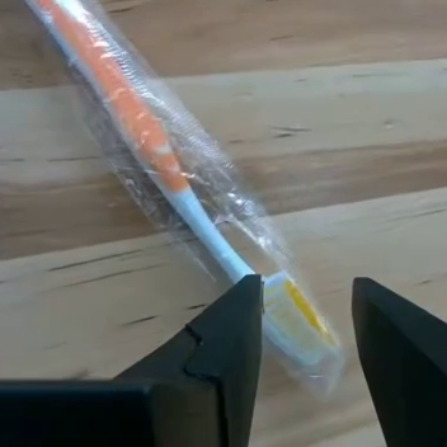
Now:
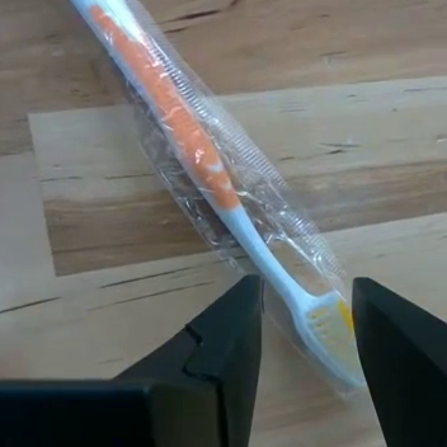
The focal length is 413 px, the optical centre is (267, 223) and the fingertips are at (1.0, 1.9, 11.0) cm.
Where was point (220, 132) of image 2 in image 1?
[166, 114]
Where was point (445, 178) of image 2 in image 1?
[392, 162]
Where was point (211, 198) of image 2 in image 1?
[159, 181]
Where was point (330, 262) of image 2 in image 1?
[278, 244]
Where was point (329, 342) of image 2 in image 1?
[278, 321]
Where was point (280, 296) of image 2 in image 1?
[228, 276]
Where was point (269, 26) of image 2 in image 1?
[216, 8]
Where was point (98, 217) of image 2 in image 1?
[42, 200]
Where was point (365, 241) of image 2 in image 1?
[313, 224]
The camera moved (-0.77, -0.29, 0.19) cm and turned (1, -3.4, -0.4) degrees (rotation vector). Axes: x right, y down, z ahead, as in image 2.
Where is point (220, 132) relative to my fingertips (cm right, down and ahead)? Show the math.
Match in image 1: (166, 114)
Lens distortion: small
Without the rotation = (166, 114) rotated by (-1, 3.4, 0.4) degrees = (193, 122)
Parallax in x = 193 - 220 = -27 px
Pixels from centre = 193 - 267 = -74 px
Depth = (focal length * move right - pixels from centre * move ahead) / parallax = (413 * (-0.77) - (-74) * 0.19) / (-27) = (-318.01 - (-14.06)) / (-27) = -303.95 / (-27) = 11.3 cm
Right of the camera = (x - centre x) * depth / focal length = (220 - 267) * 11.3 / 413 = -1.3 cm
Down from the camera = (y - centre y) * depth / focal length = (132 - 223) * 11.3 / 413 = -2.5 cm
From the fingertips = (right, down, depth) - fingertips = (-1.3, -2.5, 11.3) - (1.0, 1.9, 11.0) = (-2.3, -4.4, 0.3) cm
Between the fingers? no
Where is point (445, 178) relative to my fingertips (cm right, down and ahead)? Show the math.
Match in image 1: (392, 162)
Lens distortion: small
Without the rotation = (392, 162) rotated by (-1, 3.4, 0.4) degrees = (419, 169)
Parallax in x = 419 - 445 = -26 px
Pixels from centre = 419 - 267 = 152 px
Depth = (focal length * move right - pixels from centre * move ahead) / parallax = (413 * (-0.77) - 152 * 0.19) / (-26) = (-318.01 - 28.88) / (-26) = -346.89 / (-26) = 13.3 cm
Right of the camera = (x - centre x) * depth / focal length = (445 - 267) * 13.3 / 413 = 5.7 cm
Down from the camera = (y - centre y) * depth / focal length = (178 - 223) * 13.3 / 413 = -1.4 cm
From the fingertips = (right, down, depth) - fingertips = (5.7, -1.4, 13.3) - (1.0, 1.9, 11.0) = (4.7, -3.3, 2.3) cm
Between the fingers? no
